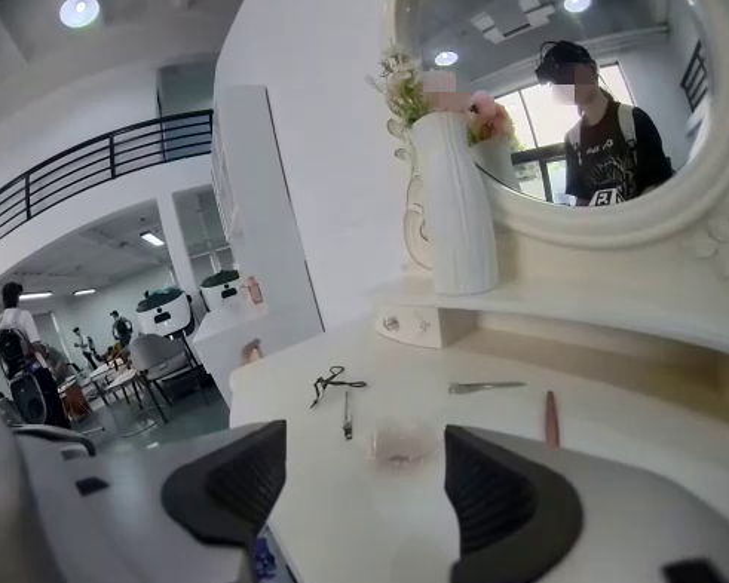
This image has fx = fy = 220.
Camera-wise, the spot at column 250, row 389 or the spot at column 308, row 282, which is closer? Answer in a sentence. I'd say the spot at column 250, row 389.
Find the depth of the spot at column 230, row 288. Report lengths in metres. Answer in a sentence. It's roughly 2.194 m from the lens.
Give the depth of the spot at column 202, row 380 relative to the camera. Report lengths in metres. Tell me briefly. Roughly 1.887 m.
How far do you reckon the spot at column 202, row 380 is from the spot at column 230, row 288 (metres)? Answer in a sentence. It comes to 1.004 m.
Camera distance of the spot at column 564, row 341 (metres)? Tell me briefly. Looks like 0.246 m.
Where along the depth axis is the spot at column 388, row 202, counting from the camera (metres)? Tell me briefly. 0.510 m.
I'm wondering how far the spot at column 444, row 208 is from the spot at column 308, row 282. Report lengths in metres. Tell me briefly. Around 0.903 m, point to point.
